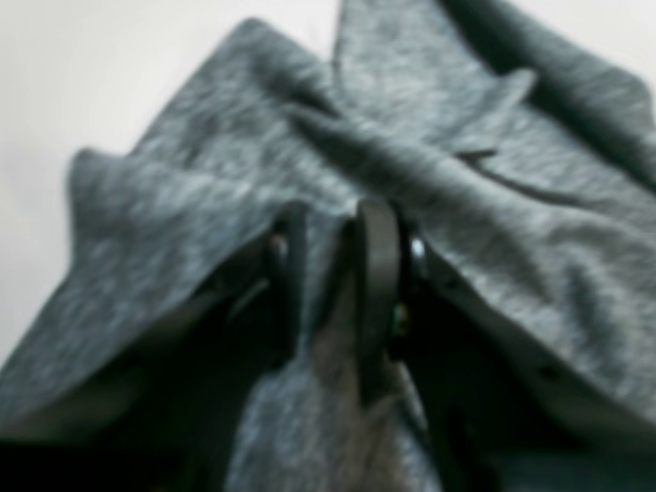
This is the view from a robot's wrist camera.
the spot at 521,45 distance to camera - 16.7 centimetres
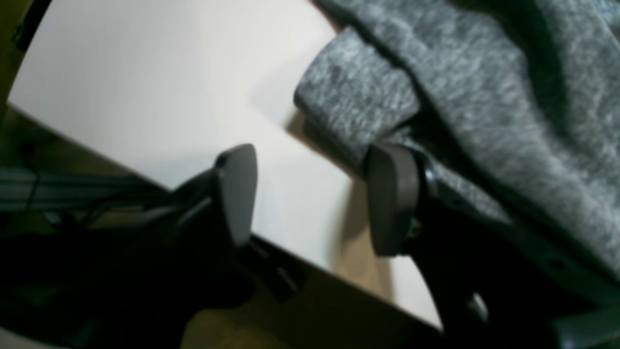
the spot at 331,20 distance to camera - 13.9 centimetres
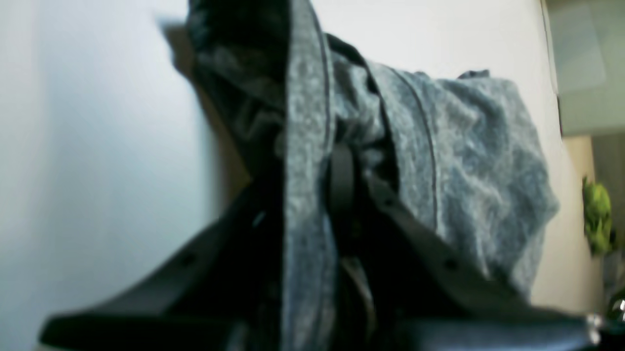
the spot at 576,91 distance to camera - 54.6 centimetres
